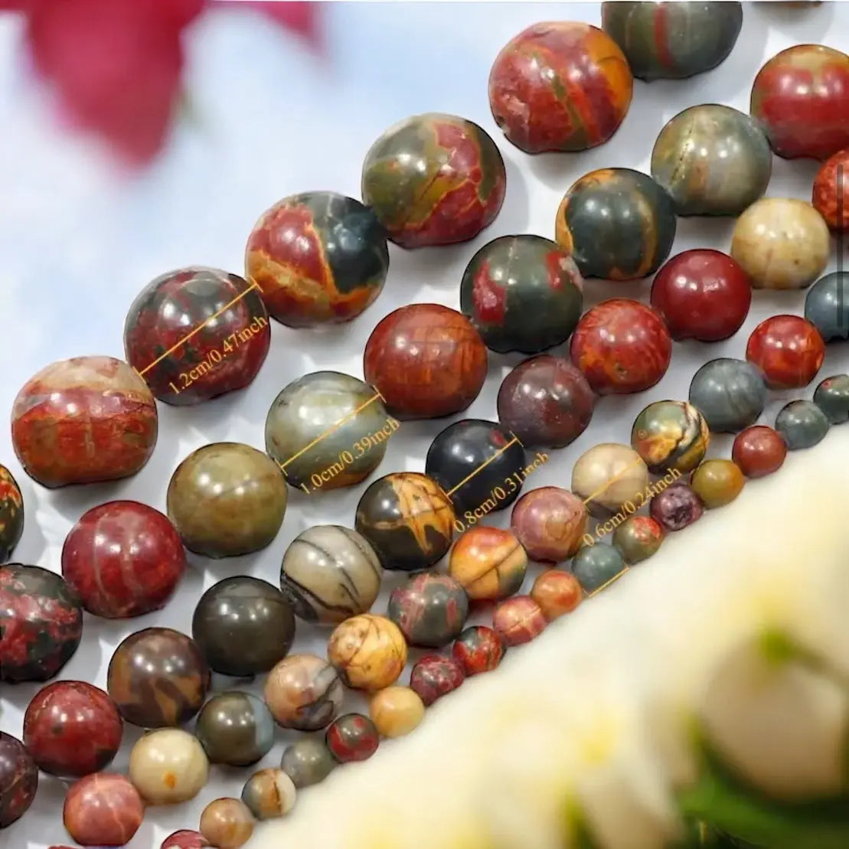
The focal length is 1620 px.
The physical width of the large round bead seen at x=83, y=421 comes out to 1.2 cm.
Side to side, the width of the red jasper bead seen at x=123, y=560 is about 1.0 cm.
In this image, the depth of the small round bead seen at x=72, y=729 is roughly 12.8 cm.
